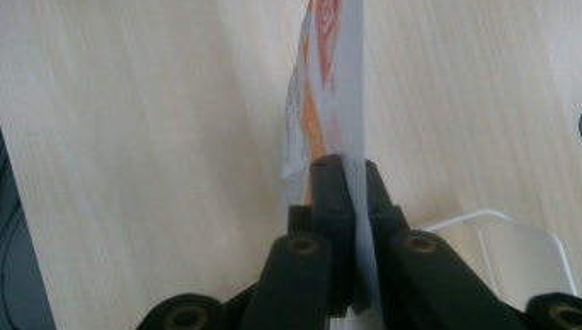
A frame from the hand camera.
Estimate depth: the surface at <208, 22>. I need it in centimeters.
31.2
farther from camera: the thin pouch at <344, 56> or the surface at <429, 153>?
surface at <429, 153>
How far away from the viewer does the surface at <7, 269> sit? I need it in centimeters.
36.5
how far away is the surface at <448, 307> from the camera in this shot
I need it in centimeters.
5.5
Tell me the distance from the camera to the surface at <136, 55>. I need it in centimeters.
30.8
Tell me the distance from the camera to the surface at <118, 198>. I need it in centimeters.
30.5
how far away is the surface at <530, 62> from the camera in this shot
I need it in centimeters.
33.2
